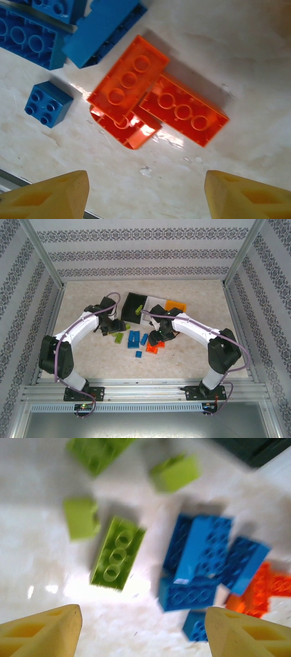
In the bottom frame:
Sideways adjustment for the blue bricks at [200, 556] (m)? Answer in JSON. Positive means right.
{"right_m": 0.058}

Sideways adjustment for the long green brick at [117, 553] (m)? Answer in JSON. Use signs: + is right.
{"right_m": -0.024}

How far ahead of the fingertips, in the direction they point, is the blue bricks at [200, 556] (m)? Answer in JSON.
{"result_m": 0.094}

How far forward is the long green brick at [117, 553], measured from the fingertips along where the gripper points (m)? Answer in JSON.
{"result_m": 0.073}

